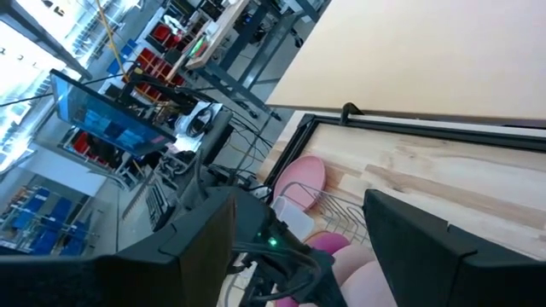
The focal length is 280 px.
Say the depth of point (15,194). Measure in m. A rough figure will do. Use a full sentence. The camera is separated from point (15,194) by 5.0 m.
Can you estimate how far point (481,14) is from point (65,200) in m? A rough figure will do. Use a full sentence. Going straight from point (65,200) to point (481,14) covers 6.8 m.
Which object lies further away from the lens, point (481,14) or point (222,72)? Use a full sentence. Out of point (481,14) and point (222,72), the one further from the camera is point (222,72).
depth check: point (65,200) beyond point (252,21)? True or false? true
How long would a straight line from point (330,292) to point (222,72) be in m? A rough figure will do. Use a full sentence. As the crow flies, point (330,292) to point (222,72) is 2.8 m.
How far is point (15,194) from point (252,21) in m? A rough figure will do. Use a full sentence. From point (15,194) to point (252,21) it is 5.3 m.
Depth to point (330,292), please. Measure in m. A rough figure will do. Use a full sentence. From where the picture was taken, point (330,292) is about 0.3 m away.
